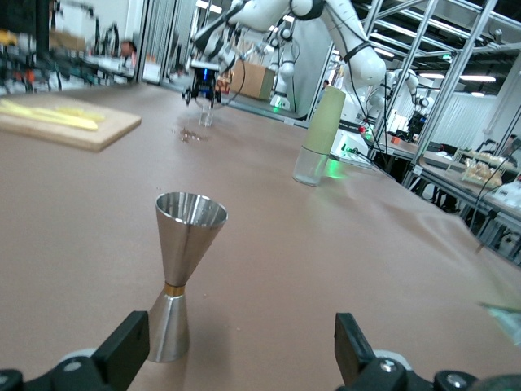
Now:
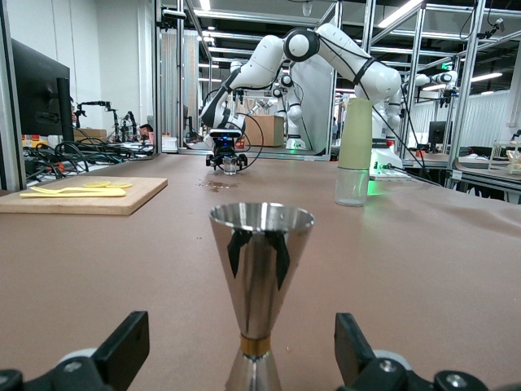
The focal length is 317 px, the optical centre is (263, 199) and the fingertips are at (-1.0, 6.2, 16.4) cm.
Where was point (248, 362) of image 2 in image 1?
[167, 300]
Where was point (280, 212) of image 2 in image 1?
[208, 204]
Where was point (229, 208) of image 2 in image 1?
[171, 195]
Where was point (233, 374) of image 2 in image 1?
[155, 305]
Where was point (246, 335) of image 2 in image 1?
[168, 282]
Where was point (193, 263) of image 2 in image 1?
[148, 212]
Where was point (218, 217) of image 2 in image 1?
[160, 204]
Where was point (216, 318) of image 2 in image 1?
[156, 262]
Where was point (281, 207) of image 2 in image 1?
[209, 200]
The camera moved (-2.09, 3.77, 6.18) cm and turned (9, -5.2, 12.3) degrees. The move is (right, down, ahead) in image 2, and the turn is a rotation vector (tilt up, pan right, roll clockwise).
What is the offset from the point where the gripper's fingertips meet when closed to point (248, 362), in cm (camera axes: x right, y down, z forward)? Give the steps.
Match in image 1: (167, 300)
Lens distortion: small
Corrected for the turn = (167, 300) rotated by (-9, 5.2, -12.3) degrees = (222, 372)
Parallax in x = 222 − 248 = -26 px
Pixels from centre = 222 − 263 = -41 px
Depth = (focal length × move right − pixels from centre × move ahead) / parallax = (317 × (-2.09) − (-41) × 6.18) / (-26) = (-662.53 − (-253.38)) / (-26) = -409.15 / (-26) = 15.7 cm
Right of the camera = (x − centre x) × depth / focal length = (248 − 263) × 15.7 / 317 = -0.7 cm
Down from the camera = (y − centre y) × depth / focal length = (362 − 199) × 15.7 / 317 = 8.1 cm
From the fingertips = (right, down, depth) − fingertips = (-0.7, 8.1, 15.7) − (-1.0, 6.2, 16.4) = (0.3, 1.9, -0.7) cm
If I closed now, would that point be between the fingertips? no
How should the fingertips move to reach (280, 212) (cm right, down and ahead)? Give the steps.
Match in image 1: (208, 204)
Lens distortion: small
Corrected for the turn = (208, 204) rotated by (-9, 5.2, -12.3) degrees = (244, 262)
Parallax in y = 262 − 212 = 50 px
Pixels from centre = 262 − 199 = 63 px
Depth = (focal length × move down − pixels from centre × move ahead) / parallax = (317 × 3.77 − 63 × 6.18) / 50 = (1195.09 − 389.34) / 50 = 805.75 / 50 = 16.1 cm
Right of the camera = (x − centre x) × depth / focal length = (280 − 263) × 16.1 / 317 = 0.9 cm
Down from the camera = (y − centre y) × depth / focal length = (212 − 199) × 16.1 / 317 = 0.7 cm
From the fingertips = (right, down, depth) − fingertips = (0.9, 0.7, 16.1) − (-1.0, 6.2, 16.4) = (1.9, -5.5, -0.3) cm
If I closed now, would that point be between the fingertips? no
